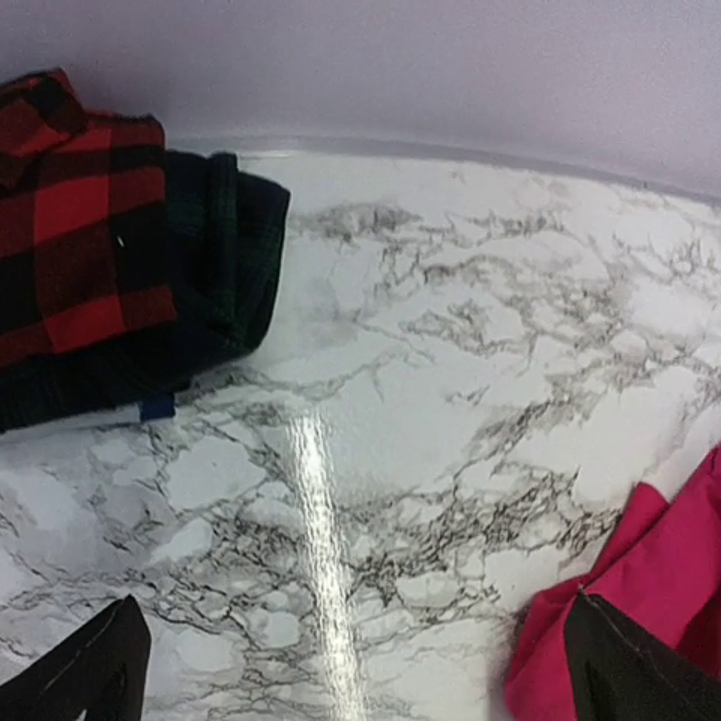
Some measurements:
How far does the hand need to go straight ahead to be even with the folded red check?
1) 0.14 meters
2) 0.31 meters
Answer: 1
Give the horizontal offset in the image from the fingertips to the folded red check.
1) right: 0.16 meters
2) left: 0.16 meters
Answer: 2
